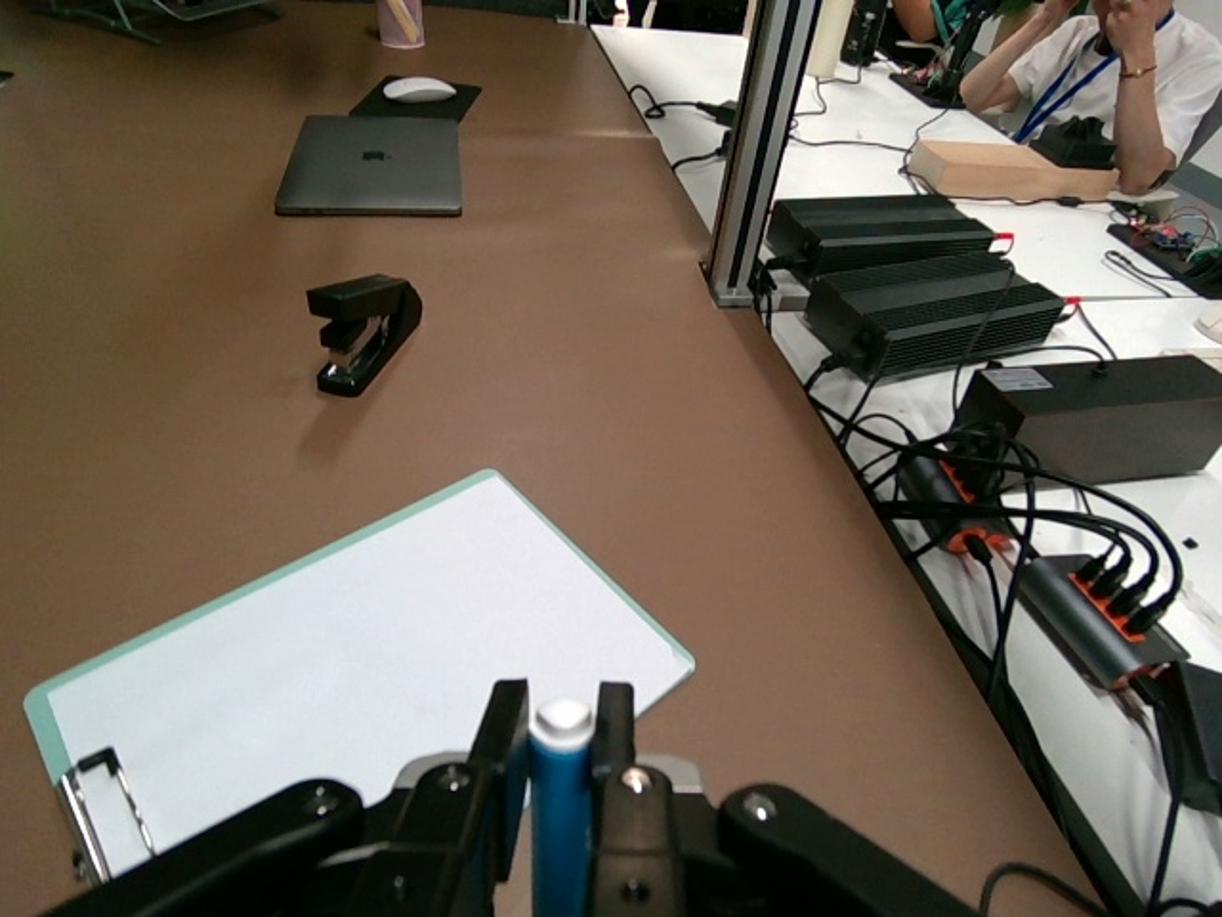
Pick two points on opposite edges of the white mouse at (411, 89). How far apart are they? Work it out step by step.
Physical size ≈ 10.8 cm
Edges: (384, 89), (453, 89)
Apparent size = 453 - 384 = 69 px
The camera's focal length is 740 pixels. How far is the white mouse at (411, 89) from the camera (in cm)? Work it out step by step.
Distance from the camera = focal length · physical size / apparent size = 740 · 10.8 / 69 = 115.8 cm
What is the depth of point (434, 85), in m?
1.198
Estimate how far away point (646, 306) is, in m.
0.770
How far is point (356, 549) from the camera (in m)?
0.495
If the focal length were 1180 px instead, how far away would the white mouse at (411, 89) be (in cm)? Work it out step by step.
Distance from the camera = focal length · physical size / apparent size = 1180 · 10.8 / 69 = 184.7 cm
